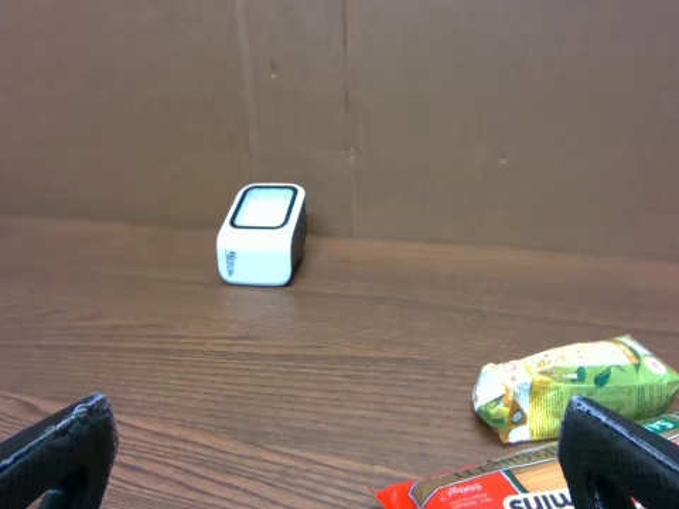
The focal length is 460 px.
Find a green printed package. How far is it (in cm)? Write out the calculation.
Location: (611, 372)
Endpoints: (476, 410), (669, 367)
Size in pixels = √((669 − 476)² + (410 − 367)²) = 198 px
Physical size ≈ 13.8 cm
Depth = focal length × physical size / size in pixels = 460 × 13.8 / 198 = 32.1 cm
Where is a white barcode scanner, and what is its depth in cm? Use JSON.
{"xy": [262, 233], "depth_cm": 52.3}
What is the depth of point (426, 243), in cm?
62.8
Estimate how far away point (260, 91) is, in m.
0.614
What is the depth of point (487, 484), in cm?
23.9
